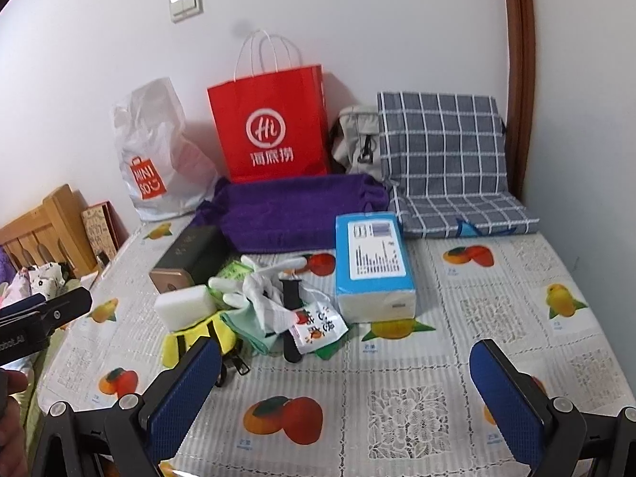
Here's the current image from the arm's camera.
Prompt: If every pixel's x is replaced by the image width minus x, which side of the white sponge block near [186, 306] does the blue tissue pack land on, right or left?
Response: left

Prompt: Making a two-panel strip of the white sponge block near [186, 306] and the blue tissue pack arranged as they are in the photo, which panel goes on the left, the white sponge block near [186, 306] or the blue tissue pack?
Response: the white sponge block

